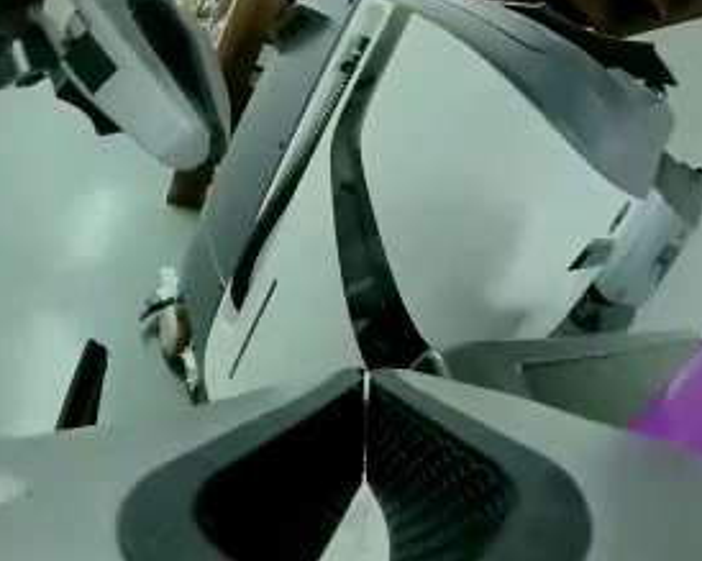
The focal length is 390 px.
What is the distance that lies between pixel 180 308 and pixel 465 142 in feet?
2.827

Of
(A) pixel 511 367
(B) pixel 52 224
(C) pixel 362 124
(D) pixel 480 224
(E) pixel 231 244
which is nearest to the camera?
(A) pixel 511 367

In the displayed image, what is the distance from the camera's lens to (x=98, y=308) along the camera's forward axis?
109.0cm

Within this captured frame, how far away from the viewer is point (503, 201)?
1.236 feet

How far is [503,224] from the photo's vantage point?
1.269 feet

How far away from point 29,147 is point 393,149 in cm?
180.2

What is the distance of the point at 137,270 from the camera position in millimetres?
1254

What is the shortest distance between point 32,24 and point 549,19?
1.844 feet

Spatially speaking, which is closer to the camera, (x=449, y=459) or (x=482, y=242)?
(x=449, y=459)

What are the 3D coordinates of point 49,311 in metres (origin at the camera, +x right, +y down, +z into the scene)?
(-0.875, 0.130, 1.009)

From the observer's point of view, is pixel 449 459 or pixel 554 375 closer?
pixel 449 459

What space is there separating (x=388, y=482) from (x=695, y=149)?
63.16 inches

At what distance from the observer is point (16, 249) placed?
107.6cm

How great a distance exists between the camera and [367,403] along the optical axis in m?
0.115

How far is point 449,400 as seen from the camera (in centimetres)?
10.0

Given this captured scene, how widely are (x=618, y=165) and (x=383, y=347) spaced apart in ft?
1.171

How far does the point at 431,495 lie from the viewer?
87 millimetres

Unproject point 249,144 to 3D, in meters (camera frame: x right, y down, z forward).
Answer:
(-0.194, -0.249, 0.686)

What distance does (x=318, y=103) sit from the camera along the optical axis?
0.514 meters

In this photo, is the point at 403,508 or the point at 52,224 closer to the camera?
the point at 403,508

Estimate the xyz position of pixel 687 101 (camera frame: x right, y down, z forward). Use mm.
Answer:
(1257, -595, 1030)

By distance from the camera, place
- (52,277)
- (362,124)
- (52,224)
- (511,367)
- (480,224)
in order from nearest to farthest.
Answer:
(511,367)
(480,224)
(362,124)
(52,277)
(52,224)

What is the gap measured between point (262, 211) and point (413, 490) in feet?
1.818
